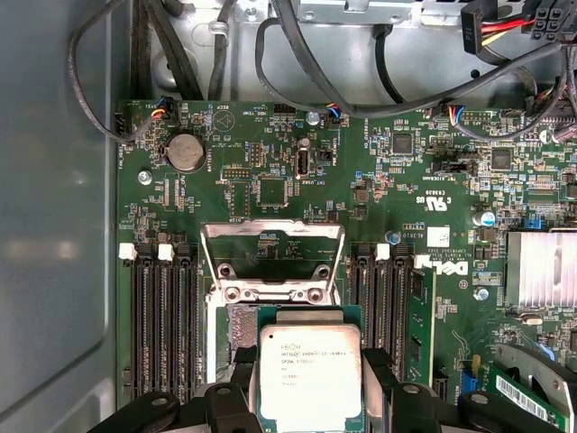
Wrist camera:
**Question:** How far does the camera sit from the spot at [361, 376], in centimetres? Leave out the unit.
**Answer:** 13.5

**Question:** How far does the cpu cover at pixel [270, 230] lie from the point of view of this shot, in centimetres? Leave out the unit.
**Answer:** 20.1

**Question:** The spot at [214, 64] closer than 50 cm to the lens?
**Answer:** Yes

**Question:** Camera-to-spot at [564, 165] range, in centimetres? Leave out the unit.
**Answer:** 20.6

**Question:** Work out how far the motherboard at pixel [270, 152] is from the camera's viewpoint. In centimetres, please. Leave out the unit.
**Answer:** 20.3

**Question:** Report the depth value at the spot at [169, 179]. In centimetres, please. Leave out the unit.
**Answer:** 20.3

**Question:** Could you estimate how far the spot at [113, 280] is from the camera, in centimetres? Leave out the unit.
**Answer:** 20.1

